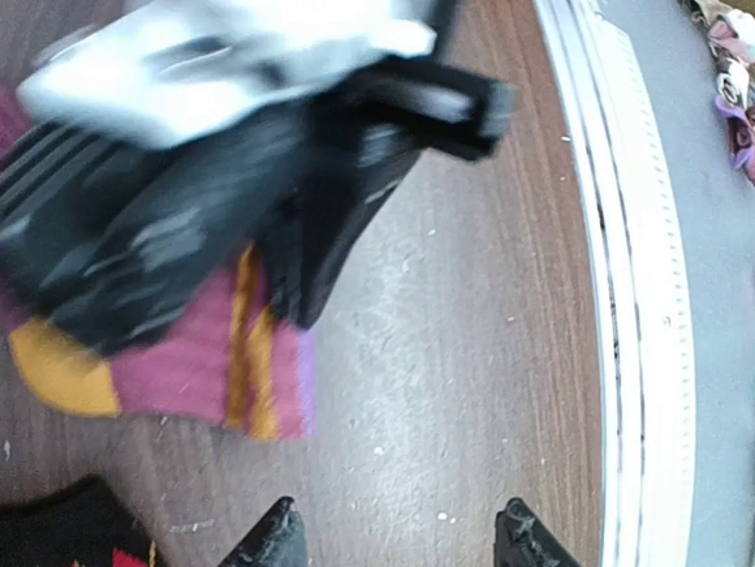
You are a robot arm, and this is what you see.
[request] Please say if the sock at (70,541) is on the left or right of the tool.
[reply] Left
